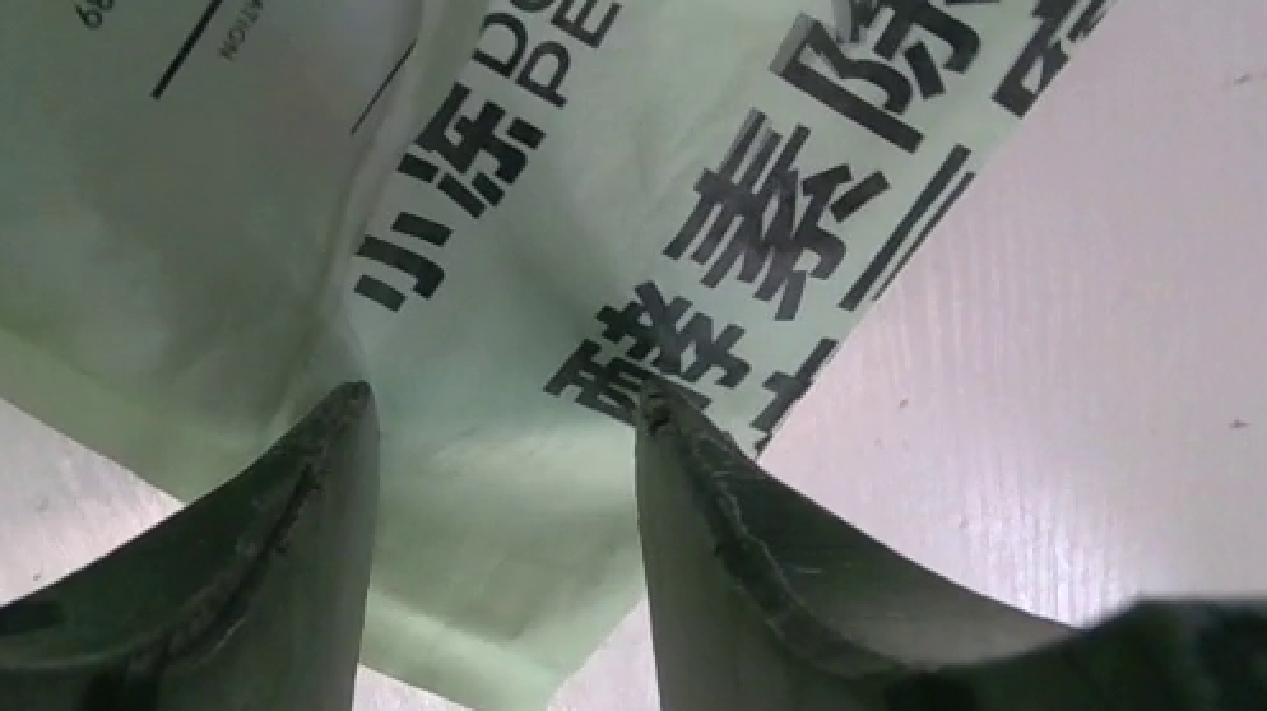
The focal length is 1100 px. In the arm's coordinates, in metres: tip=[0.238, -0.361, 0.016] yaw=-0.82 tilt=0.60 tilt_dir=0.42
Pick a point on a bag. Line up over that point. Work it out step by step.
Bag: at (281, 29)
Spot straight below the gripper: (503, 407)
Gap right in the image: about -0.027 m
Gap up in the image: about 0.051 m
Image right, in the arm's axes = (cos(yaw), sin(yaw)) = (cos(-0.82), sin(-0.82)) = (0.682, -0.731)
Image up, in the arm's axes = (-sin(yaw), cos(yaw)) = (0.731, 0.682)
Move = gap right * image right + gap up * image up = -0.027 * (0.682, -0.731) + 0.051 * (0.731, 0.682) = (0.019, 0.055) m
New position = tip + move = (0.238, -0.361) + (0.019, 0.055) = (0.257, -0.306) m
Length of the move = sqrt(0.019^2 + 0.055^2) = 0.058 m
Lined up before the move (within 0.02 m)? 0.058 >= 0.02, so no
